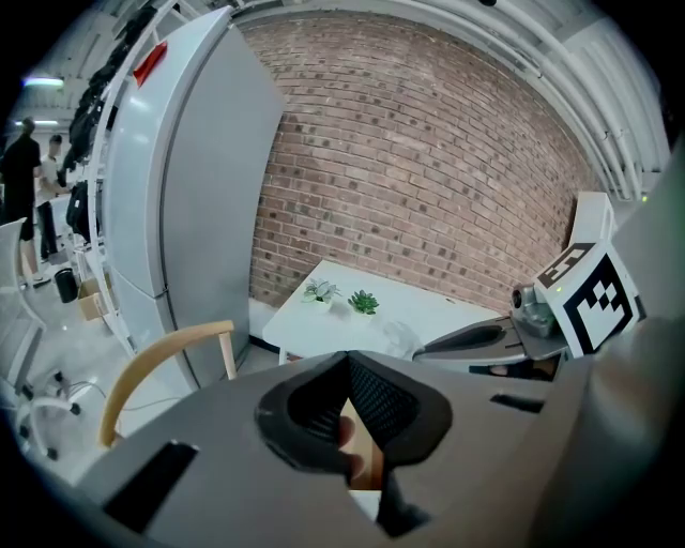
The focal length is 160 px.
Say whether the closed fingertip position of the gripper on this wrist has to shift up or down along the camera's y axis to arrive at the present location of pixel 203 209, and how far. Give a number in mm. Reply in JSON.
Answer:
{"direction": "up", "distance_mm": 264}

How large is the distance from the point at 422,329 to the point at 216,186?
83.6 centimetres

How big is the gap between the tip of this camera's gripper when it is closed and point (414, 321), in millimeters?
461

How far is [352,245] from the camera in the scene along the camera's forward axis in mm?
829

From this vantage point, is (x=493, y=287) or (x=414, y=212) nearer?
(x=414, y=212)

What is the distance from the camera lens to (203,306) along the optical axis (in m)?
0.531

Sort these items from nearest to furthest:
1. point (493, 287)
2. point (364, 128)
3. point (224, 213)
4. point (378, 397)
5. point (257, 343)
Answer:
point (378, 397)
point (224, 213)
point (364, 128)
point (493, 287)
point (257, 343)

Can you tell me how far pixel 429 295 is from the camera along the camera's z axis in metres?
0.787

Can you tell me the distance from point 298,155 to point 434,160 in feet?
2.265

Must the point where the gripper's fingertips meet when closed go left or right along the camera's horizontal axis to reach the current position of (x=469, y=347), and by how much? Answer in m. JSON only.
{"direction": "right", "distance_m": 0.106}

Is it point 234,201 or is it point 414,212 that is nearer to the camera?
point 234,201

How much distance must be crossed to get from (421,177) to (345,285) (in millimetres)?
652

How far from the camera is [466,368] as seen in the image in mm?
100

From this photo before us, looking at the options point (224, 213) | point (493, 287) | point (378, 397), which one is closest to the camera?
point (378, 397)

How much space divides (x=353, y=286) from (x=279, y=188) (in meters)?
0.635

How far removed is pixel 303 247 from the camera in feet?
2.799

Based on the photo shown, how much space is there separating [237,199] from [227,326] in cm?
51.7

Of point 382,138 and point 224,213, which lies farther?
point 382,138

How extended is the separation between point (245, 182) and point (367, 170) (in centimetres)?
56.2

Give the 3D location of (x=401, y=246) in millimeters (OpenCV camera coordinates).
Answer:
(302, -134, 809)

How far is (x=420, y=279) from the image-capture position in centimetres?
85.4

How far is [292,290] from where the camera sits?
36.97 inches

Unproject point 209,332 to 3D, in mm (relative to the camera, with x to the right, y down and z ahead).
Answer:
(-317, 142, 303)

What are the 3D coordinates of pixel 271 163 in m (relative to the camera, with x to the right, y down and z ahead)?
(-0.385, -0.582, 0.721)

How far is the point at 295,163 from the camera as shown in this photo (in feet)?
2.352

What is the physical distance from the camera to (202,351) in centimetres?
54.0

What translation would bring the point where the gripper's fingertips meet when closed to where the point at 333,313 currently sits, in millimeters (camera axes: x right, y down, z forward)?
(-36, 56, 316)
